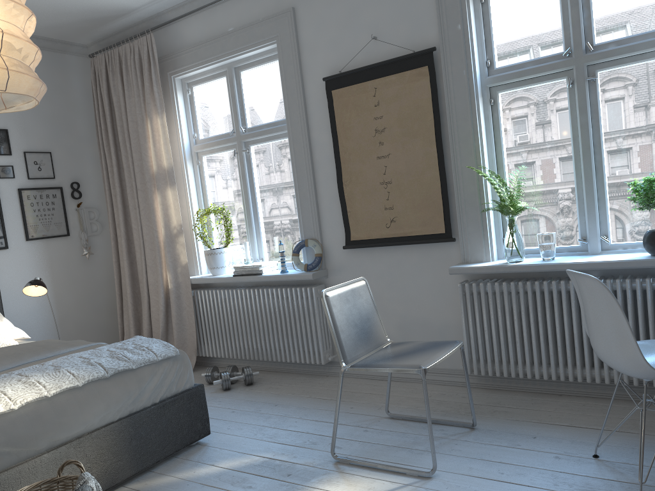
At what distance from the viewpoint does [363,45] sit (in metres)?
3.57

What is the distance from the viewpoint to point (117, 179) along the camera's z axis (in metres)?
4.66

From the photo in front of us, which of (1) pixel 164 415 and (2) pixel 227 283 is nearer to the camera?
(1) pixel 164 415

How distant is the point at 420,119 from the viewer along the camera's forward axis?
338 centimetres

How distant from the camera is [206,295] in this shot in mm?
4451

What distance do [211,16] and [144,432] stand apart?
303cm

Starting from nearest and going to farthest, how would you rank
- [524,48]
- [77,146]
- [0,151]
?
[524,48]
[0,151]
[77,146]

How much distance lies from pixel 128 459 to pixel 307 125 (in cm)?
235

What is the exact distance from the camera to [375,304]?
2.97 meters

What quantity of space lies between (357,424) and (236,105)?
2548 millimetres

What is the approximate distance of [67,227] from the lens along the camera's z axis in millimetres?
4771

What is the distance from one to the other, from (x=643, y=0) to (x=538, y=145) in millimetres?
837

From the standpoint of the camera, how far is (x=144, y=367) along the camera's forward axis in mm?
2772

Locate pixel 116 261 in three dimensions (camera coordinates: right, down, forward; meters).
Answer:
(-1.79, 0.04, 4.79)

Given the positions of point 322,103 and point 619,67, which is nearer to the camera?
point 619,67

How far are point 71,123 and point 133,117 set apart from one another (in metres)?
0.75

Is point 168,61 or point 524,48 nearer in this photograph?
point 524,48

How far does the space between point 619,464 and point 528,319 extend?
3.16 feet

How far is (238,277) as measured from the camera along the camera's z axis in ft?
13.7

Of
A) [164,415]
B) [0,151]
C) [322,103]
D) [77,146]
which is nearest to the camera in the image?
[164,415]

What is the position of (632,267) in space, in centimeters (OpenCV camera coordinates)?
(147, 6, 274)

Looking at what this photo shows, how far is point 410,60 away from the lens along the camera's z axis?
11.0 feet

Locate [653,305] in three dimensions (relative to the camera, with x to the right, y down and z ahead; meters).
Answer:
(1.60, 0.25, 2.78)
